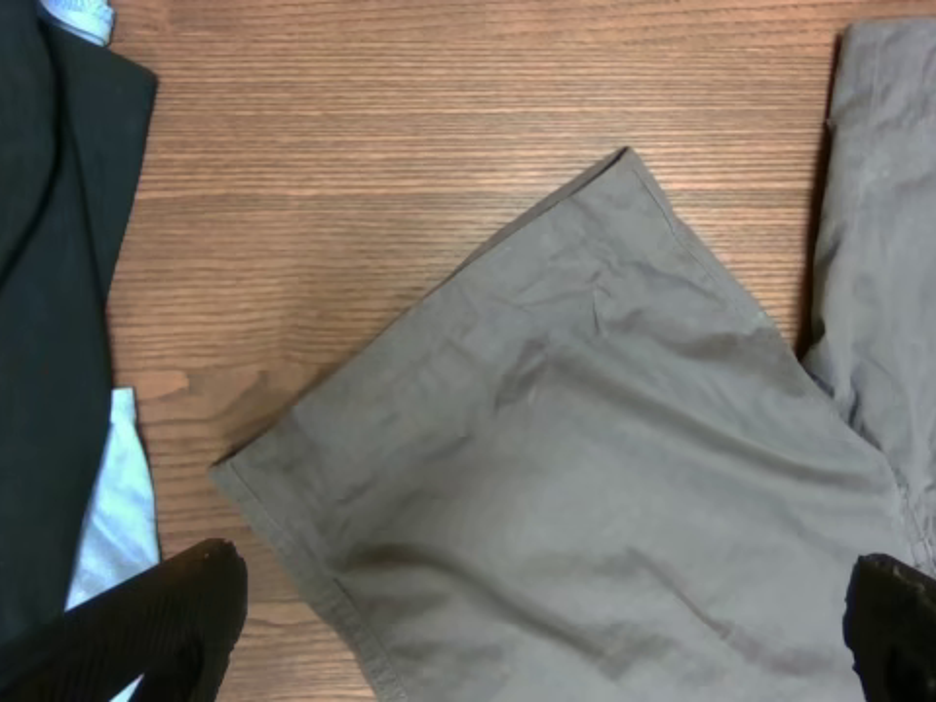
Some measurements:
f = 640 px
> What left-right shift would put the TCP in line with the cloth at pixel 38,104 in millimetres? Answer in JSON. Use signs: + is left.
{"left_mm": 234}
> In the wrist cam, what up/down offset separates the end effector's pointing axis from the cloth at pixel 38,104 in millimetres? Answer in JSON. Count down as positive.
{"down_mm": -48}
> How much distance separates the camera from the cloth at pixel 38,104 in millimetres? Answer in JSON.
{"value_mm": 287}
